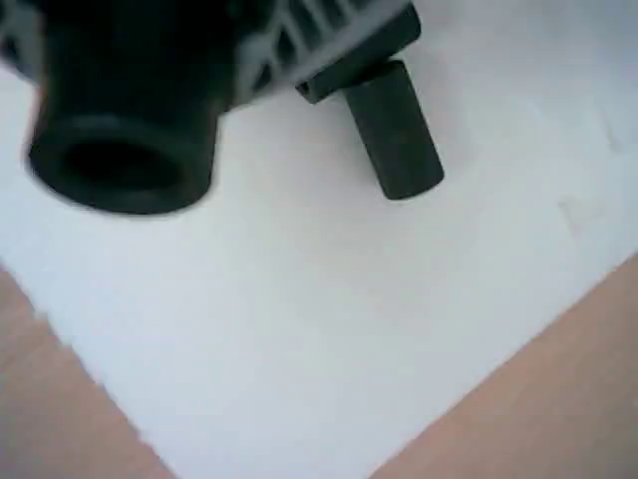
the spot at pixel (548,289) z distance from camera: 0.227 meters
